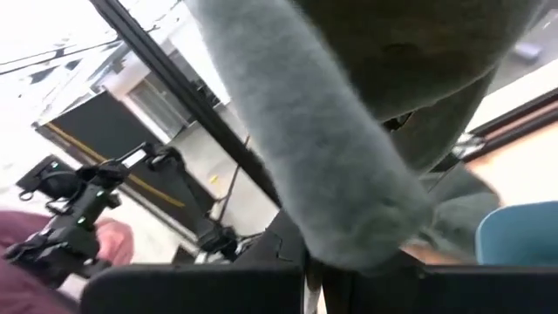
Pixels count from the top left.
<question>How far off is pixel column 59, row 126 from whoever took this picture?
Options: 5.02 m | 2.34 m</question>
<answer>2.34 m</answer>
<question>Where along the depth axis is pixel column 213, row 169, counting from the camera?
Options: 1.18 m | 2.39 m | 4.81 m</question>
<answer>4.81 m</answer>
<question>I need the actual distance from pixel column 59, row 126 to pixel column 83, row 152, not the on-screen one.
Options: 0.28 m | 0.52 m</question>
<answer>0.28 m</answer>
